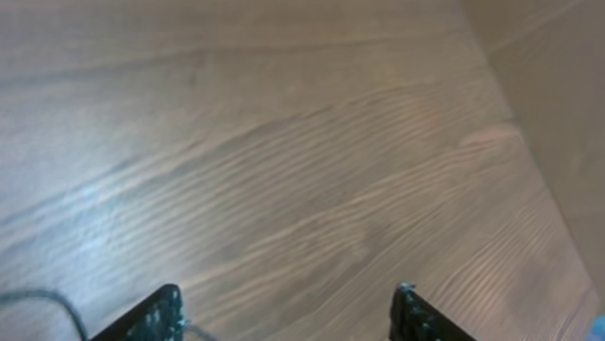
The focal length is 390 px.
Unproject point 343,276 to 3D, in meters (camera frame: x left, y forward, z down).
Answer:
(-0.047, 0.445, 0.122)

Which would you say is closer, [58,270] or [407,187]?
[58,270]

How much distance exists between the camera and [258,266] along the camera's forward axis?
15.25 inches

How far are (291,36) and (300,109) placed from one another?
0.352 feet

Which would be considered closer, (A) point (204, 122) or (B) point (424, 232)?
(A) point (204, 122)

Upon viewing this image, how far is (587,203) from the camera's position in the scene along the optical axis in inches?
30.38

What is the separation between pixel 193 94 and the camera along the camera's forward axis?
15.82 inches

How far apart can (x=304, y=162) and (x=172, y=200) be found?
0.167 metres

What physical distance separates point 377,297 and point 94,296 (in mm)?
308

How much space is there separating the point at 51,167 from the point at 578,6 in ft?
2.783

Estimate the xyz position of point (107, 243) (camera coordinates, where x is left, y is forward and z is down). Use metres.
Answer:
(0.163, 0.315, 0.061)

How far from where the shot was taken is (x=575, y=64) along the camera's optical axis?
72.0 cm

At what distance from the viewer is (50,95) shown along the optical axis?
0.321 meters

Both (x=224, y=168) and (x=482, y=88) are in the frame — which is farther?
(x=482, y=88)

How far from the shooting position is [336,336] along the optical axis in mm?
417

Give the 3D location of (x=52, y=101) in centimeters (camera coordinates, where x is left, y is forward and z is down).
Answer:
(21.4, 32.1, -5.9)

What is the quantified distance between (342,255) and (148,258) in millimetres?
219

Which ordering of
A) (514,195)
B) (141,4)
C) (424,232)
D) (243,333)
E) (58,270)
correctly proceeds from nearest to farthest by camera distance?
(58,270)
(243,333)
(141,4)
(424,232)
(514,195)

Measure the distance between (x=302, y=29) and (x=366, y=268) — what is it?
0.326m

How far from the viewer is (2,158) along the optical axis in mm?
290

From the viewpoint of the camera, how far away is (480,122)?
732 mm

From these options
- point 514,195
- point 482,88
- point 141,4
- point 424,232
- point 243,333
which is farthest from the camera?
point 482,88

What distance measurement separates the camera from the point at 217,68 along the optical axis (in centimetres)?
42.8
